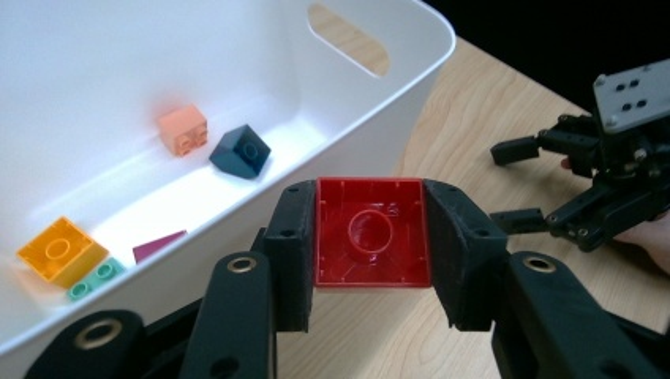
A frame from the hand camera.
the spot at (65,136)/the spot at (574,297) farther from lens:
the spot at (65,136)
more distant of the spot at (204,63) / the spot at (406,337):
the spot at (204,63)
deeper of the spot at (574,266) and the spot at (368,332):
the spot at (574,266)
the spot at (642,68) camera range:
22.5cm
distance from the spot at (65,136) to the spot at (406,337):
27.1cm
